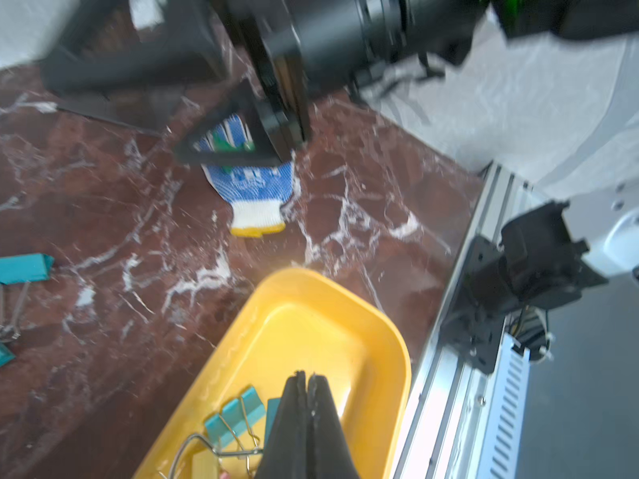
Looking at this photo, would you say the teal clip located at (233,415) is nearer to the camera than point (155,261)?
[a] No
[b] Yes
b
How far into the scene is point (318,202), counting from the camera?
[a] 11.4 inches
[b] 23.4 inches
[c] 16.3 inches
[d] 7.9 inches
c
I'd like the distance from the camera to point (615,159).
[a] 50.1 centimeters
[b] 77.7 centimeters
a
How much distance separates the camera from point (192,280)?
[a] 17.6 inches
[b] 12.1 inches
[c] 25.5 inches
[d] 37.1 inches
b
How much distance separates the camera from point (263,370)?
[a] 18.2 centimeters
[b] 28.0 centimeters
b
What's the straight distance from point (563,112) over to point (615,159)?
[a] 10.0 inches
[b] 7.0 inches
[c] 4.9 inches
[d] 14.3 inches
c
